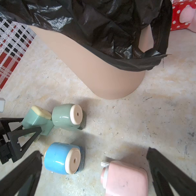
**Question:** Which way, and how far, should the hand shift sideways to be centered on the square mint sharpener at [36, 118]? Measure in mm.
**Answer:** left 169 millimetres

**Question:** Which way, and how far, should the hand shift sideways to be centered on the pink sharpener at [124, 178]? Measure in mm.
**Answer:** right 51 millimetres

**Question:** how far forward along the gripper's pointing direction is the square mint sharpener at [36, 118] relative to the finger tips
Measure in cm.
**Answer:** around 19.4 centimetres

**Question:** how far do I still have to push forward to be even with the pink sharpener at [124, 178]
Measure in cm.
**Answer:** around 4.5 centimetres

